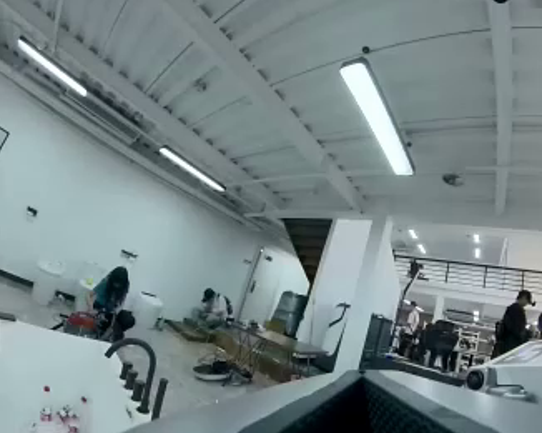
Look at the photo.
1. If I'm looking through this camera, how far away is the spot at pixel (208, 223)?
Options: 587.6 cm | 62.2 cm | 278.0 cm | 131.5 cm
587.6 cm
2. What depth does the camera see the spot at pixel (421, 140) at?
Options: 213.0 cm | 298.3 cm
213.0 cm
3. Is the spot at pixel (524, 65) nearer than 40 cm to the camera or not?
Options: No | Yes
No
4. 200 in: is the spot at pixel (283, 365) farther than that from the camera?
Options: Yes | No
No
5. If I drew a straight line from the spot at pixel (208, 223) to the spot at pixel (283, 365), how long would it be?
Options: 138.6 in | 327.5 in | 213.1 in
138.6 in
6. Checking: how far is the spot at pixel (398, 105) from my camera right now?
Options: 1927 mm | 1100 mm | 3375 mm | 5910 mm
1927 mm
